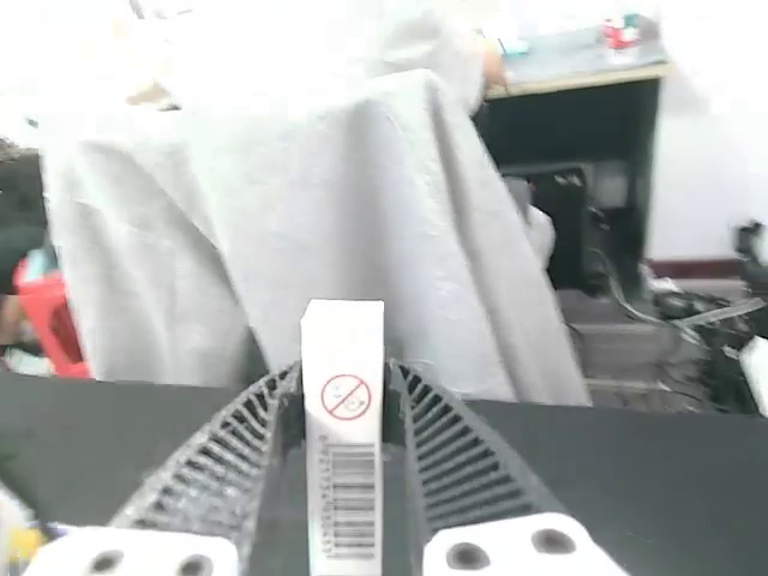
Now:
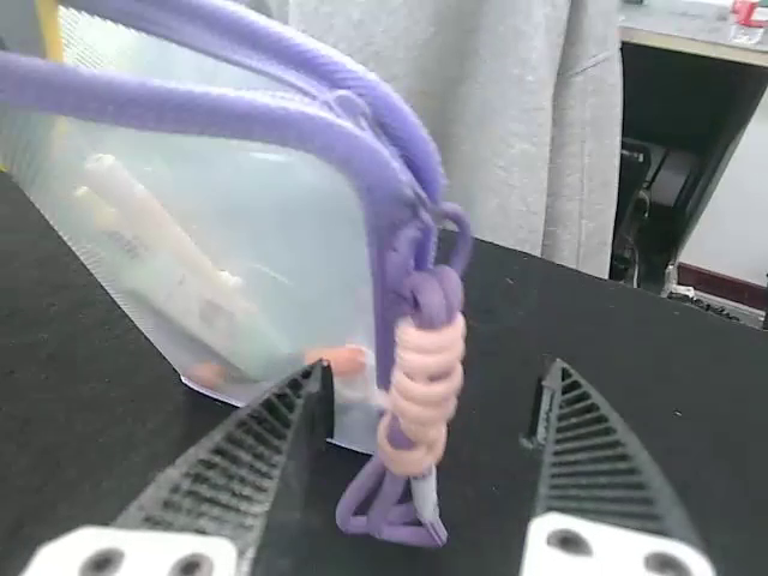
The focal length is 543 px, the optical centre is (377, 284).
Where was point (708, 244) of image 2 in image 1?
[668, 232]
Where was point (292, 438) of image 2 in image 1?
on the gripper
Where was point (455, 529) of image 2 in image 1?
out of view
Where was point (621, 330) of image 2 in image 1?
[557, 451]
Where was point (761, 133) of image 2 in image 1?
[674, 125]
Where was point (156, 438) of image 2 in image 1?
out of view
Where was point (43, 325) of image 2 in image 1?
out of view
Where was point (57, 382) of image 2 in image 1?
out of view
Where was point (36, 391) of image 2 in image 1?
out of view
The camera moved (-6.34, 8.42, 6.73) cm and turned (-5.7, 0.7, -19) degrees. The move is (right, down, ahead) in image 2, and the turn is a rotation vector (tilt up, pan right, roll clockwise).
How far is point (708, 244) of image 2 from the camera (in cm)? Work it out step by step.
Match in image 1: (668, 232)
Lens distortion: small
Corrected for the turn = (668, 232) rotated by (5.7, -0.7, 19) degrees = (671, 275)
Parallax in x = 671 − 708 = -37 px
Pixels from centre = 671 − 377 = 294 px
Depth = (focal length × move right − pixels from centre × move ahead) ÷ parallax = (543 × (-6.34) − 294 × 6.73) ÷ (-37) = (-3442.62 − 1978.62) ÷ (-37) = -5421.24 ÷ (-37) = 146.5 cm
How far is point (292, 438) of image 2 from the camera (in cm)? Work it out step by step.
Match in image 1: it moves with the camera, so can't triangulate
Depth by eye ≈ 10.3 cm
